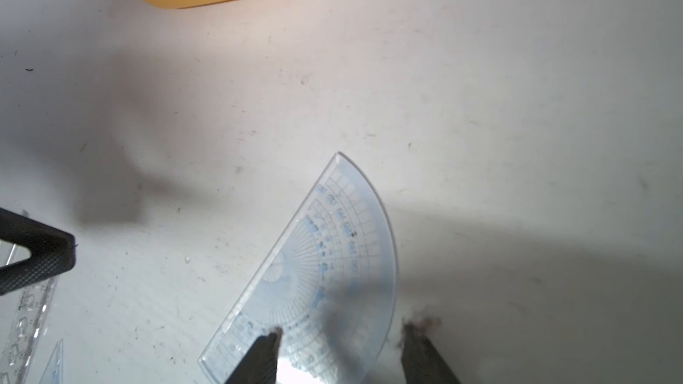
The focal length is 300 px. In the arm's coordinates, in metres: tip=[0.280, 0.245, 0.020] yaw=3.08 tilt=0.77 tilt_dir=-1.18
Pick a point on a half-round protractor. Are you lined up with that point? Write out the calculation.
Half-round protractor: at (320, 290)
Going straight down, the gripper lands at: (353, 339)
Error right in the image ≈ -0.014 m
Error up in the image ≈ 0.015 m
Image right, in the arm's axes = (cos(yaw), sin(yaw)) = (cos(3.08), sin(3.08)) = (-0.998, 0.062)
Image up, in the arm's axes = (-sin(yaw), cos(yaw)) = (-0.062, -0.998)
Move = error right × image right + error up × image up = -0.014 × (-0.998, 0.062) + 0.015 × (-0.062, -0.998) = (0.013, -0.016) m
Goal = tip + move = (0.280, 0.245) + (0.013, -0.016) = (0.293, 0.229) m
Length of the move = √(0.013² + (-0.016)²) = 0.021 m
Lined up (within 0.02 m)? 0.021 ≥ 0.02, so no
